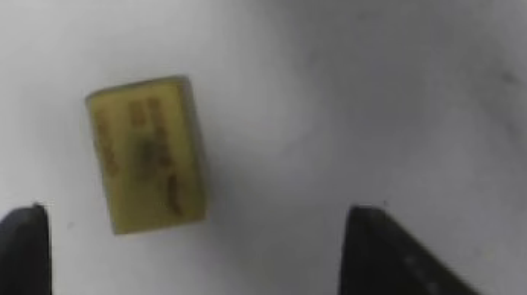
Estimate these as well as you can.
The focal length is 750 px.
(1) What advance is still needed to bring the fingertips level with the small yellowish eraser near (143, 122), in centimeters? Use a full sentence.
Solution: The remaining forward travel before the fingers are even with the small yellowish eraser near (143, 122) is 5.0 cm.
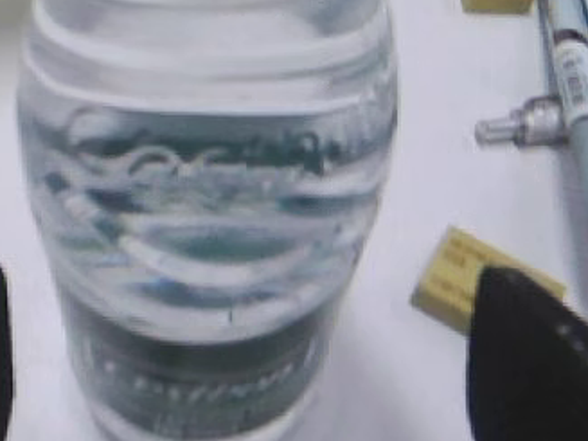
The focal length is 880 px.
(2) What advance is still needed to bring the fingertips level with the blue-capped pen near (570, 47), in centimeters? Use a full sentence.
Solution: The remaining forward travel before the fingers are even with the blue-capped pen near (570, 47) is 15.1 cm.
